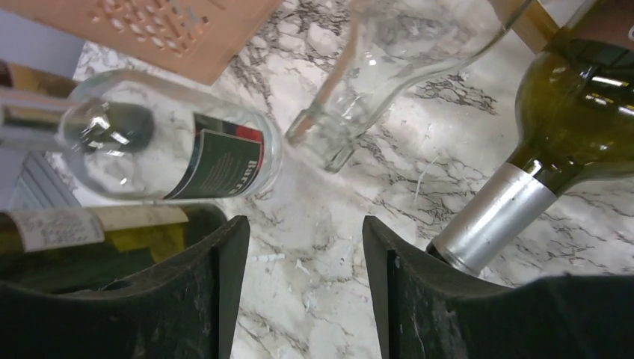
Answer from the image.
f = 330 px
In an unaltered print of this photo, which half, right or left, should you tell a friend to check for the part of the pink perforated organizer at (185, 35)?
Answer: left
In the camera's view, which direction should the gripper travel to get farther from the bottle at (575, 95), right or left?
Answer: left
